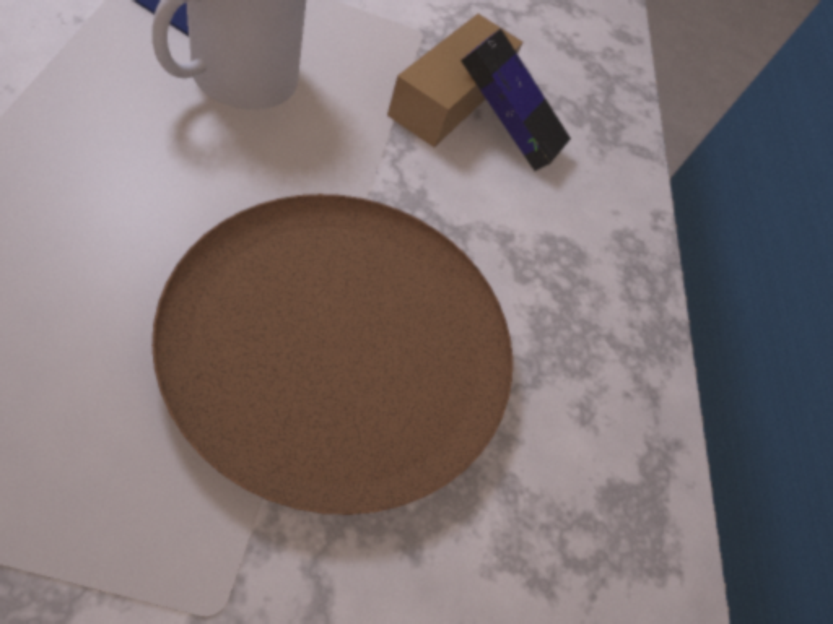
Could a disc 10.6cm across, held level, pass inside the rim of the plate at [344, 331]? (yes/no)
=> yes
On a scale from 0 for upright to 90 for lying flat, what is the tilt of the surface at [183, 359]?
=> 70 deg
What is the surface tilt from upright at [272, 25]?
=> 0 deg
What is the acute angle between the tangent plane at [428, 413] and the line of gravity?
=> 90 deg
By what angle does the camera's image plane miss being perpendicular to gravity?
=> 34 deg
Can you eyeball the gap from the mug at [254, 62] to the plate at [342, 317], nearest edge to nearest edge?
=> 10.4cm
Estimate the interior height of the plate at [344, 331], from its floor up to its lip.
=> 1.3cm
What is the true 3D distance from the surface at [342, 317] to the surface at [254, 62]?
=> 20.2cm
